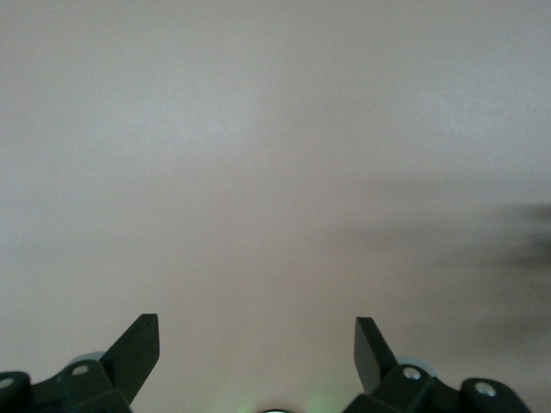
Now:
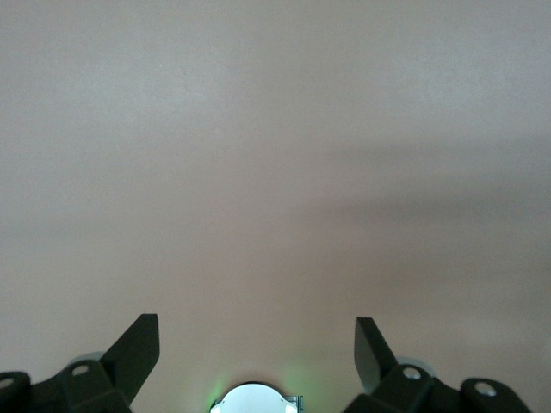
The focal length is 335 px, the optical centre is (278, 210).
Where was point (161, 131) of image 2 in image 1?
[197, 160]
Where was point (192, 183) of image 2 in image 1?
[223, 209]
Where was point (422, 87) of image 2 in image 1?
[444, 119]
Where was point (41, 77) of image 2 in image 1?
[95, 114]
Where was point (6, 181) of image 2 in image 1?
[57, 206]
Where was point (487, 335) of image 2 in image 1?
[524, 371]
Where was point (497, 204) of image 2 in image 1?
[526, 233]
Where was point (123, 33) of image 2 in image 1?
[167, 74]
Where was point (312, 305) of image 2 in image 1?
[338, 332]
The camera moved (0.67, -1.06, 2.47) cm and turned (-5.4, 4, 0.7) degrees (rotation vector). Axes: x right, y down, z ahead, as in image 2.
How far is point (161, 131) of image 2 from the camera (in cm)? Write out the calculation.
In image 1: (197, 160)
Lens distortion: small
Corrected for the turn = (197, 160) rotated by (5.4, -4, -0.7) degrees = (169, 127)
Parallax in x = 169 - 161 = 8 px, too small to triangulate
Depth by eye ≈ 56.6 cm
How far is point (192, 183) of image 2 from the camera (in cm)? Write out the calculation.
In image 1: (223, 209)
Lens distortion: small
Corrected for the turn = (223, 209) rotated by (5.4, -4, -0.7) degrees = (198, 178)
Parallax in x = 198 - 192 = 6 px, too small to triangulate
Depth by eye ≈ 58.9 cm
